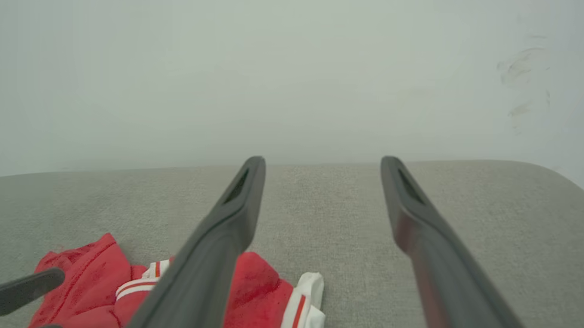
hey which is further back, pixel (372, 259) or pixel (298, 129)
Pixel (298, 129)
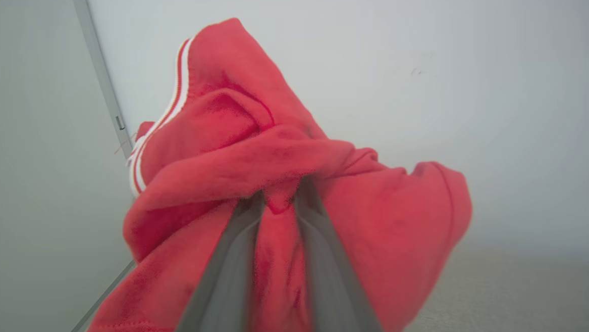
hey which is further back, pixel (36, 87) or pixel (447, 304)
Pixel (36, 87)
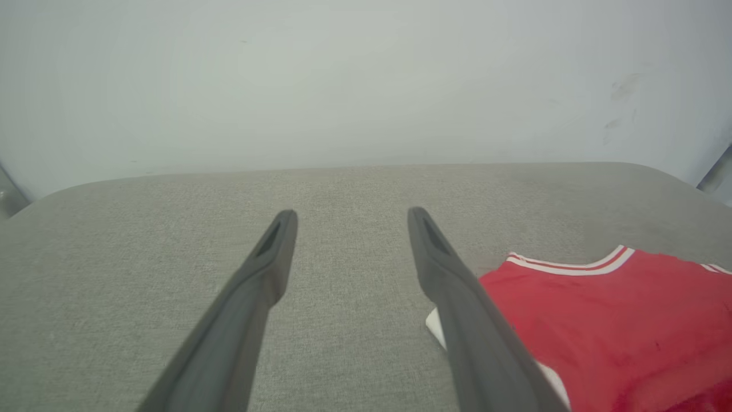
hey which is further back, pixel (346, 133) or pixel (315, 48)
Pixel (346, 133)
